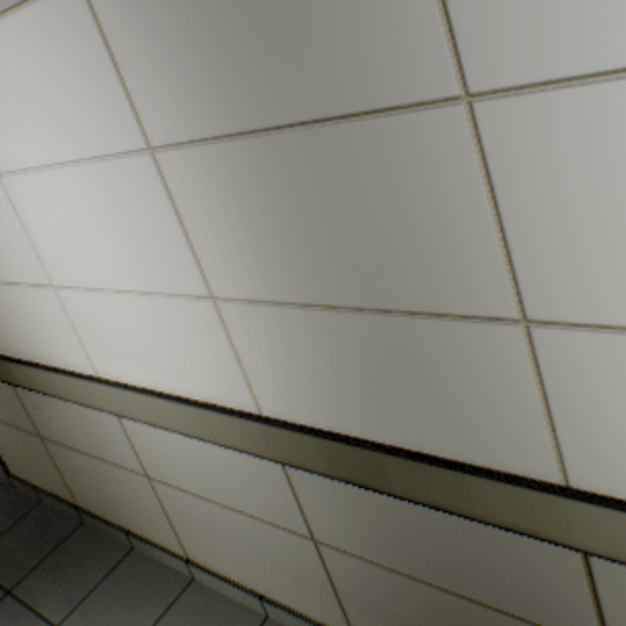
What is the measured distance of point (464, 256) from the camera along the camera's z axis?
4.62 feet

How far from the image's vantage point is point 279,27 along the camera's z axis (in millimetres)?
1345

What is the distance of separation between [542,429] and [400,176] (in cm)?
67

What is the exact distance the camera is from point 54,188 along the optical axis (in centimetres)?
229

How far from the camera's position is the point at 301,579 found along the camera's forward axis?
2759mm

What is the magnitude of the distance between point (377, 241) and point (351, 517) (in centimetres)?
111

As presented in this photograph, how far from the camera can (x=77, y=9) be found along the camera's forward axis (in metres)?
1.70

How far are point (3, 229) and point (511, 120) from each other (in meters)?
2.27

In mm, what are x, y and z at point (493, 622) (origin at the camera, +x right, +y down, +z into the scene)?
(530, 879, 2119)

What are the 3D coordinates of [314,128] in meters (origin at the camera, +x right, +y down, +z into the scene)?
(0.00, -0.43, 1.45)

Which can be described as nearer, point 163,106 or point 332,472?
point 163,106

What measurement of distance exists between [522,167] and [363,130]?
0.35 metres

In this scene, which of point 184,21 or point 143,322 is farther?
point 143,322

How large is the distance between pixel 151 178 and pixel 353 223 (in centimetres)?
71

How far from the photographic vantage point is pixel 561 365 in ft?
4.68

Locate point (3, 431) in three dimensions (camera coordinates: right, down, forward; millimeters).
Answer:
(-1896, 680, 4235)

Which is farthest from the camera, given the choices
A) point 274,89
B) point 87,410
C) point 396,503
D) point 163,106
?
point 87,410

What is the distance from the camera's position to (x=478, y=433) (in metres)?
1.70

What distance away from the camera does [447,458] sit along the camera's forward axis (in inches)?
71.7

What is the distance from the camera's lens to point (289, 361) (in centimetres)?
201

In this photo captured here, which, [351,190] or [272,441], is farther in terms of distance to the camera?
[272,441]

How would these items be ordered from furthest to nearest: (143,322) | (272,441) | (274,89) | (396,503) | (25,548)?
(25,548) → (143,322) → (272,441) → (396,503) → (274,89)

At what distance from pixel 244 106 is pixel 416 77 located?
0.49 metres
